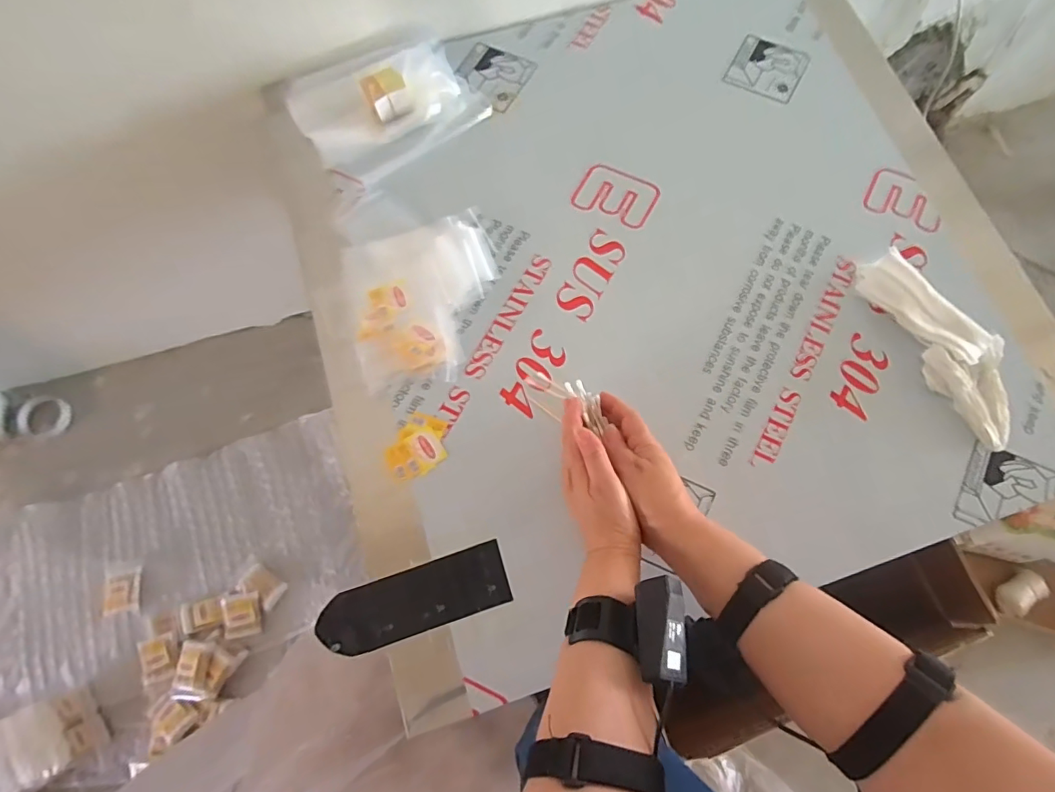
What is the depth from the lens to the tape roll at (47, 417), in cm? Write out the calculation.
Edge pixels: (14, 417), (73, 417)
Actual span across the line of sight: about 11.3 cm
Span in pixels = 73 - 14 = 59 px
Focal length: about 500 px
Depth = focal length * actual span / span in pixels = 500 * 11.3 / 59 = 95.8 cm
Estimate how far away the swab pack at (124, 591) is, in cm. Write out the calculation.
Edge pixels: (122, 568), (122, 613)
Actual span across the line of sight: about 7.8 cm
Span in pixels = 613 - 568 = 45 px
Depth = focal length * actual span / span in pixels = 500 * 7.8 / 45 = 86.7 cm
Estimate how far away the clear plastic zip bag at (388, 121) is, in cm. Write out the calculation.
Edge pixels: (301, 133), (445, 51)
Actual span across the line of sight: about 20.2 cm
Span in pixels = sqrt((445 - 301)^2 + (133 - 51)^2) = 166 px
Depth = focal length * actual span / span in pixels = 500 * 20.2 / 166 = 60.8 cm
